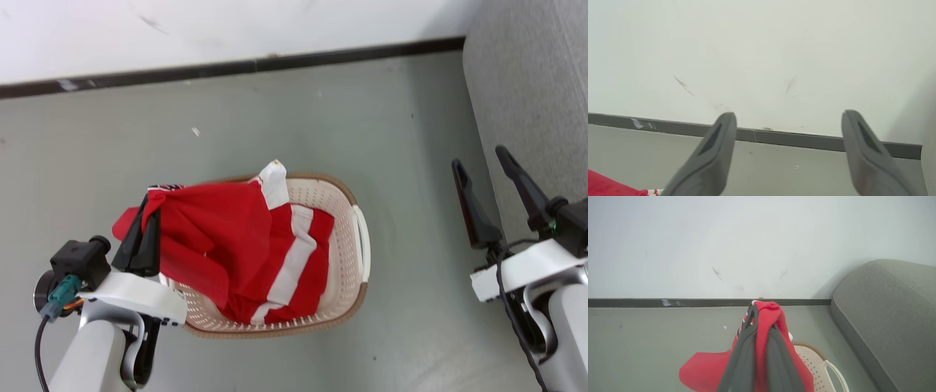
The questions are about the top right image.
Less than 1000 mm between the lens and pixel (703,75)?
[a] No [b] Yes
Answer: [b] Yes
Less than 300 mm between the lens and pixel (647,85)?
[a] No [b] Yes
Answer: [a] No
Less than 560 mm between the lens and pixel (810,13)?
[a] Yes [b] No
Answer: [a] Yes
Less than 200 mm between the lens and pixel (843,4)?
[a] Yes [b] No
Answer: [b] No
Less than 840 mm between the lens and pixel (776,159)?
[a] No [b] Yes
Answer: [b] Yes
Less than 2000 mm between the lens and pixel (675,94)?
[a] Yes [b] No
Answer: [a] Yes
